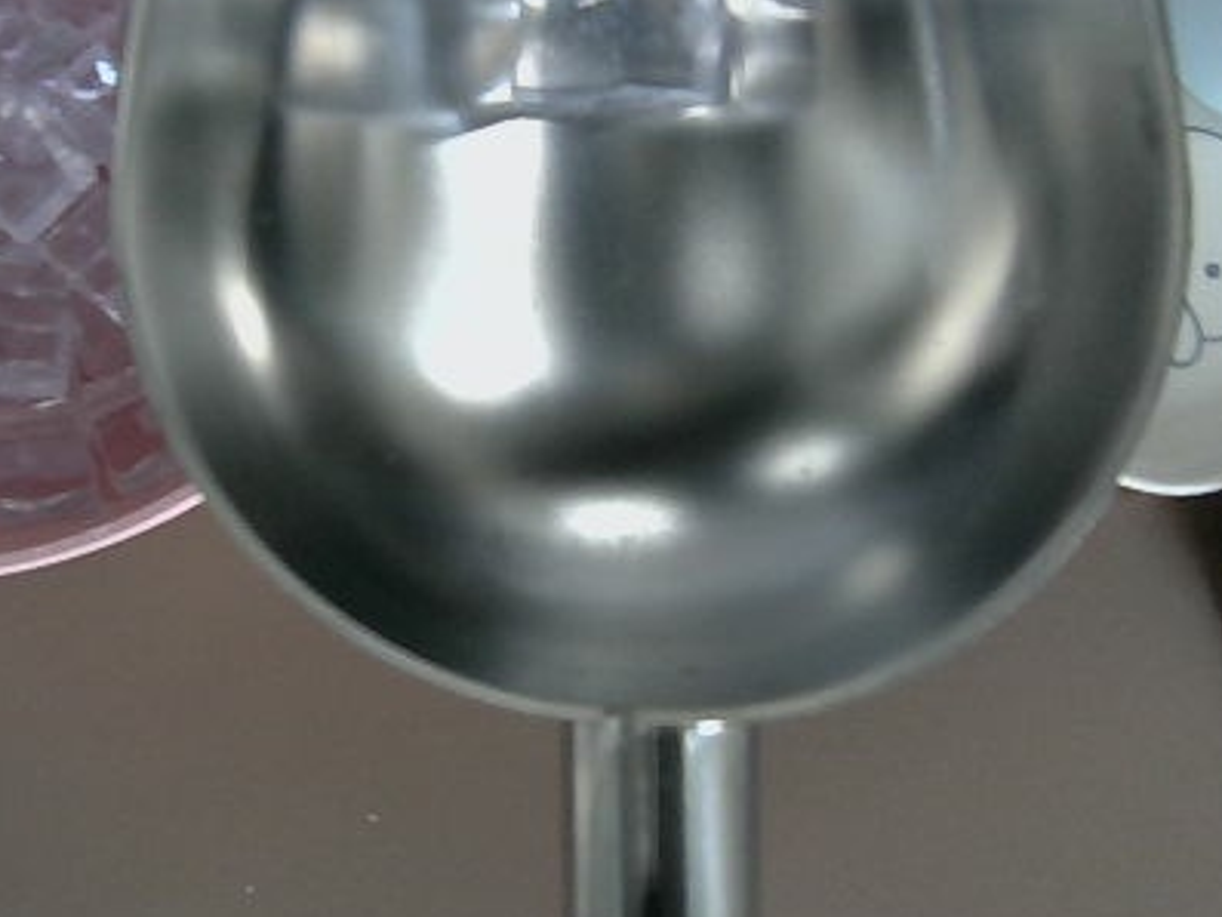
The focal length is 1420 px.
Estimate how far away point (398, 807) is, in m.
0.33
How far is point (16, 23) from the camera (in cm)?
32.0
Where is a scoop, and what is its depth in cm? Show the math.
Position in the image: (647, 420)
Edges: (189, 464), (1118, 464)
Apparent size = 1118 − 189 = 929 px
Physical size ≈ 8.5 cm
Depth = focal length × physical size / apparent size = 1420 × 8.5 / 929 = 13.0 cm
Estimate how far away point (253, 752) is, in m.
0.34
